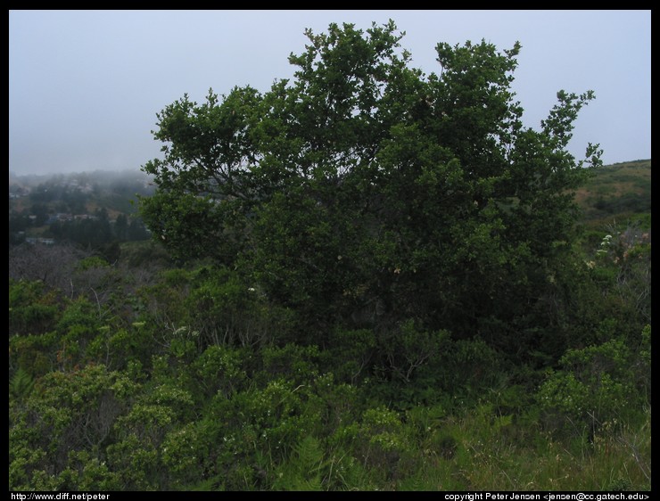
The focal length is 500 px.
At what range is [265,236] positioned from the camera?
5.75 meters

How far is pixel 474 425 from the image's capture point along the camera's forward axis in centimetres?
473

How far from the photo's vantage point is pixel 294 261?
5742 mm

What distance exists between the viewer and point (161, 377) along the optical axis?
4.79 meters

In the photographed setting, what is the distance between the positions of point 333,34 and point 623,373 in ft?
16.5

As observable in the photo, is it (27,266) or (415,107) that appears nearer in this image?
(415,107)

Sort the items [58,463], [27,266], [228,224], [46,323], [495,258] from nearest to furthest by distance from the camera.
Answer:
[58,463]
[495,258]
[228,224]
[46,323]
[27,266]

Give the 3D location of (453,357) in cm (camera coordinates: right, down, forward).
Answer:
(143, 123, 578)

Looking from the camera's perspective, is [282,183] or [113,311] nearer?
[282,183]

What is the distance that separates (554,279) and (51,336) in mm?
6894

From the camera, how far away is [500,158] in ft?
20.2

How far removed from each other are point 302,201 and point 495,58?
9.64ft

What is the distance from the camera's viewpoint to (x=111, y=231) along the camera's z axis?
70.8 ft

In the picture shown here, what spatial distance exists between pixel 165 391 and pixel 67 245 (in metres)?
12.3

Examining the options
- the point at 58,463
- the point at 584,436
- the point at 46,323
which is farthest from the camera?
the point at 46,323

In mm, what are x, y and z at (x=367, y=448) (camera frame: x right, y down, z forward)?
(303, 1587, 3998)

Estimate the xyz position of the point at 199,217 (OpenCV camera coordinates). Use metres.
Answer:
(-1.68, -0.42, 6.42)

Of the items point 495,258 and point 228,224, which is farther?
point 228,224

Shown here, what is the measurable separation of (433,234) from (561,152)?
6.21 ft

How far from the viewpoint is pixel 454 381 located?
18.5 feet

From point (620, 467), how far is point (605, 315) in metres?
3.10

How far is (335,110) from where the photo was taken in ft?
20.7

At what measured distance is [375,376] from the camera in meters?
5.75
